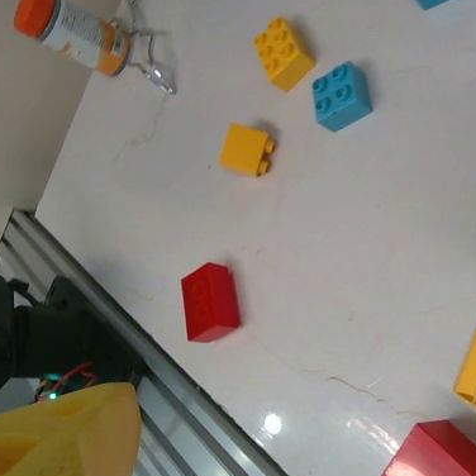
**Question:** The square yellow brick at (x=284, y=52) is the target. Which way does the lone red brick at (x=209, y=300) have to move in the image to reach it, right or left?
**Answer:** Right

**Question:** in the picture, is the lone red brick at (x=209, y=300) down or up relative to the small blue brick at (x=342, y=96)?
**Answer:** Down

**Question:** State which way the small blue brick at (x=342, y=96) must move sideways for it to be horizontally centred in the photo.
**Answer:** Left

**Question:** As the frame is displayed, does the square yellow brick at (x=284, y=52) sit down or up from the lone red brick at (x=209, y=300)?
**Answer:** Up

